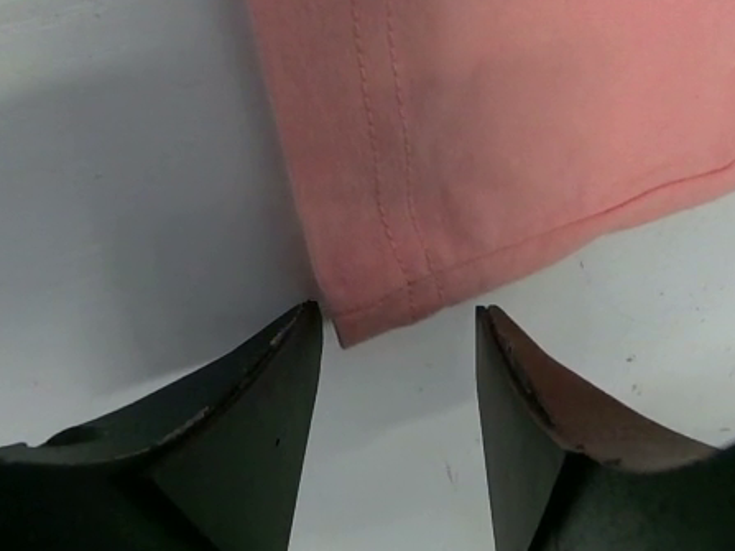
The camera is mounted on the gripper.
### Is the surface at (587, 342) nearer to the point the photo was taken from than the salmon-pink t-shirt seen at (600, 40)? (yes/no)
No

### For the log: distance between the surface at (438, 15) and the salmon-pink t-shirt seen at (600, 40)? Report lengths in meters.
0.038 m or so.

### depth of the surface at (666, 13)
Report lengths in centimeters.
About 12.9 cm.

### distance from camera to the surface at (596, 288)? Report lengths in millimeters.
About 176 mm from the camera.

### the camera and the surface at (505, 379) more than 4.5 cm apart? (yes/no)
Yes

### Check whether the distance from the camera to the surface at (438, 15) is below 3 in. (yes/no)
No

